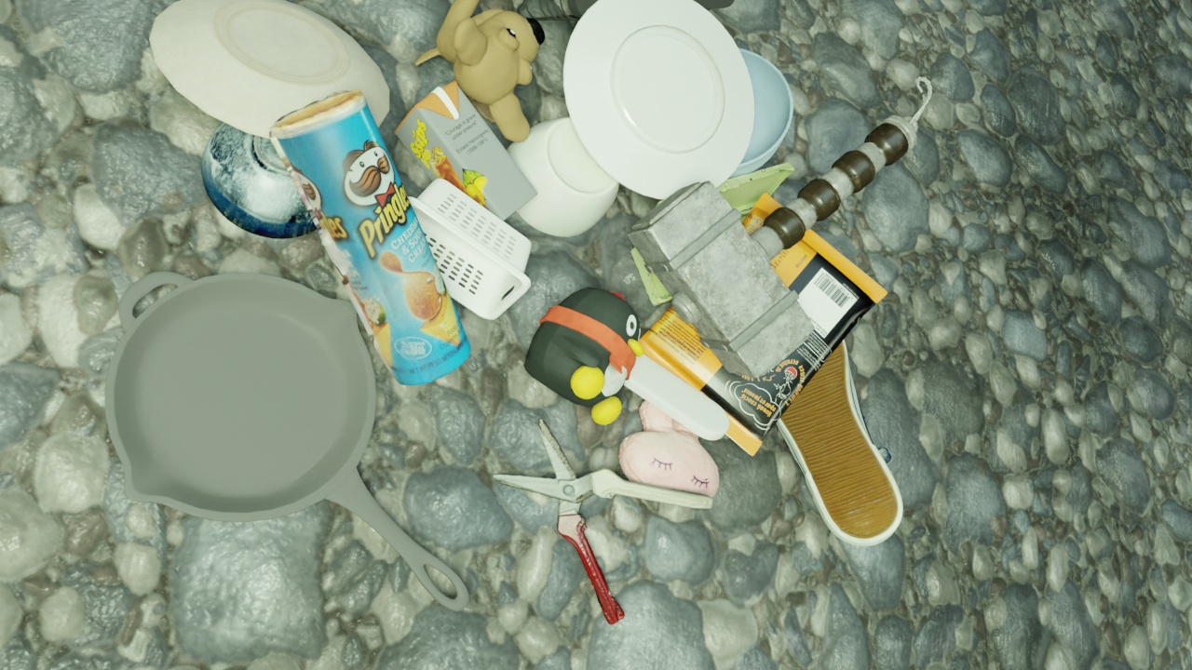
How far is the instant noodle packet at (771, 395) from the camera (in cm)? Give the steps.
Opposite edges: (866, 273), (730, 439)
True size: about 21.6 cm
Size in pixels = sqrt((866 - 730)^2 + (439 - 273)^2) = 215 px
Focal length: about 850 px
Distance from the camera = focal length * true size / size in pixels = 850 * 21.6 / 215 = 85.4 cm
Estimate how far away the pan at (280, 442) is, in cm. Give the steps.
Opposite edges: (125, 292), (467, 602)
True size: about 36.4 cm
Size in pixels = sqrt((467 - 125)^2 + (602 - 292)^2) = 462 px
Distance from the camera = focal length * true size / size in pixels = 850 * 36.4 / 462 = 67.0 cm
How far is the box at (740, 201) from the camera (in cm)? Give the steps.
Opposite edges: (788, 162), (652, 304)
True size: about 20.8 cm
Size in pixels = sqrt((788 - 652)^2 + (304 - 162)^2) = 197 px
Distance from the camera = focal length * true size / size in pixels = 850 * 20.8 / 197 = 89.7 cm
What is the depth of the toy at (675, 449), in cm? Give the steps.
Opposite edges: (623, 440), (718, 489)
True size: about 10.2 cm
Size in pixels = sqrt((718 - 623)^2 + (489 - 440)^2) = 107 px
Distance from the camera = focal length * true size / size in pixels = 850 * 10.2 / 107 = 81.0 cm
